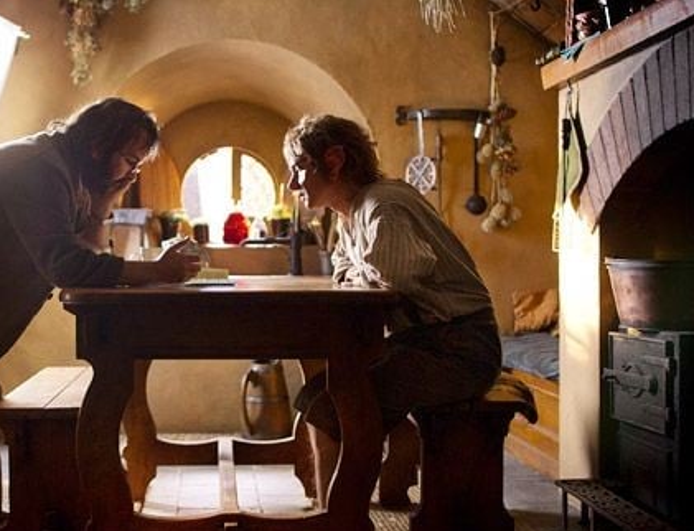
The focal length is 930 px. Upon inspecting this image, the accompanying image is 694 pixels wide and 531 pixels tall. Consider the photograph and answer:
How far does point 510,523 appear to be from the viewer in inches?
131

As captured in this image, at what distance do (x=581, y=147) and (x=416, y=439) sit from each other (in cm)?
148

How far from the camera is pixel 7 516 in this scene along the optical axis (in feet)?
10.5

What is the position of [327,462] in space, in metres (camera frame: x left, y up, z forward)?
(0.07, -0.70, 3.32)

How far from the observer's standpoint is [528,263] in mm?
6259

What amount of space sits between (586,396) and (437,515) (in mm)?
1082

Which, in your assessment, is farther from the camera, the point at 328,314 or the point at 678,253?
the point at 678,253

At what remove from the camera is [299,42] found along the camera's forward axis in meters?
6.10

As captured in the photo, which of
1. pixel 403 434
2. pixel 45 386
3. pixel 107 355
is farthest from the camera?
pixel 403 434

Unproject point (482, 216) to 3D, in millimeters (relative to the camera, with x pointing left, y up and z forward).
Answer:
(-895, 323, 6204)

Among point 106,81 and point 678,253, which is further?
point 106,81

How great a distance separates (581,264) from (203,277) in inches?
65.4

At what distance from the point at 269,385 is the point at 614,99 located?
299cm

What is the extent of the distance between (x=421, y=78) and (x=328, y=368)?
3608mm

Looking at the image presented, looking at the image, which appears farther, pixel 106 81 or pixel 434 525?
pixel 106 81

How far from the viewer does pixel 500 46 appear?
6.15 m

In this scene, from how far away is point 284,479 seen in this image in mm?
4928

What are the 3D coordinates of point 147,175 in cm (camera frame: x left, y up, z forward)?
(167, 75, 768)

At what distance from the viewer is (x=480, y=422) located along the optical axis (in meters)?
3.30

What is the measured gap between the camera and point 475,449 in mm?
3305

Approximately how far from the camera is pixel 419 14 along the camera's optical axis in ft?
20.4

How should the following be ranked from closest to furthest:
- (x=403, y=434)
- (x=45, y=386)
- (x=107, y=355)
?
(x=107, y=355)
(x=45, y=386)
(x=403, y=434)

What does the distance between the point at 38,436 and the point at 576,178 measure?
8.12 feet
